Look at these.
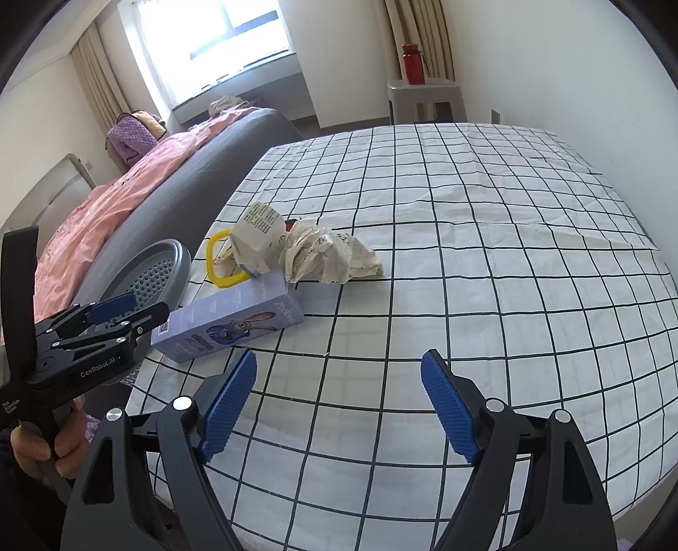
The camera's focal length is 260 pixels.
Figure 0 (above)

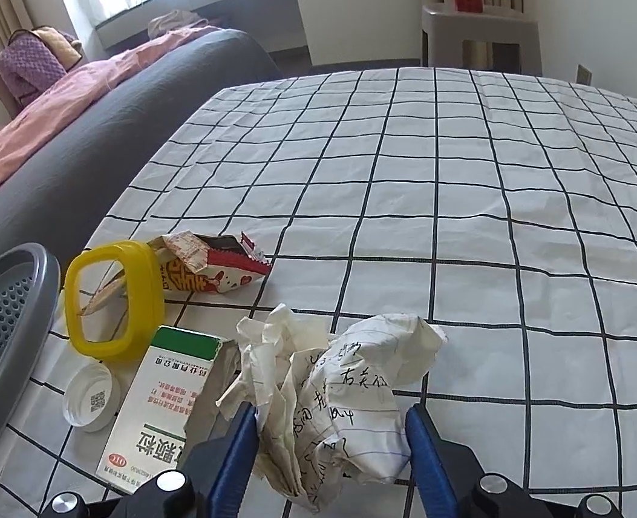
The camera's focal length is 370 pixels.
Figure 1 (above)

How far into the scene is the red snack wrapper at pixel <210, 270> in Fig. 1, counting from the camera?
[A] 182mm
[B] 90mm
[A]
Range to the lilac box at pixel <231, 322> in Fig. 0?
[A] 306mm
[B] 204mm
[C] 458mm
[B]
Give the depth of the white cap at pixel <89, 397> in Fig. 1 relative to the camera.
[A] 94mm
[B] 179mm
[B]
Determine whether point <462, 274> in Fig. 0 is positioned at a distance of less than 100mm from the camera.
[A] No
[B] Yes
[A]
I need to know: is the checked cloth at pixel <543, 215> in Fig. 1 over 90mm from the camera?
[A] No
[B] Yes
[B]
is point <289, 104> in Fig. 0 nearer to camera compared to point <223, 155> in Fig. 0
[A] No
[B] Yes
[A]
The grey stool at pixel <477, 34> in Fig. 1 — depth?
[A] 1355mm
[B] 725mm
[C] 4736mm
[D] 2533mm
[B]
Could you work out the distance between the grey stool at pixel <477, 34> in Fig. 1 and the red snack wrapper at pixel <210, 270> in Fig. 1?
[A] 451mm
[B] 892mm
[B]
